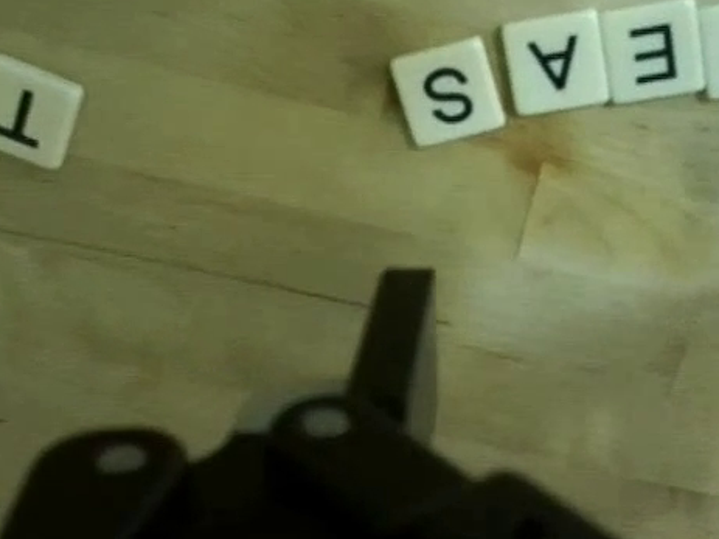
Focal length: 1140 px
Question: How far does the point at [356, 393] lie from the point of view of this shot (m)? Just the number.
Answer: 0.127

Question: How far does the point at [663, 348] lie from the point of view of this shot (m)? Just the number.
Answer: 0.245

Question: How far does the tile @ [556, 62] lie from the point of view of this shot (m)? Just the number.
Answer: 0.216

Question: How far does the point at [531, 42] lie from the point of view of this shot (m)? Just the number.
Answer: 0.216

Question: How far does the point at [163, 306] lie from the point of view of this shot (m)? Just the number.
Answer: 0.256

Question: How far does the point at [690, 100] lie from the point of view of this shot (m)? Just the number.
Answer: 0.220

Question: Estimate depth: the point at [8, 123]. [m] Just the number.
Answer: 0.238

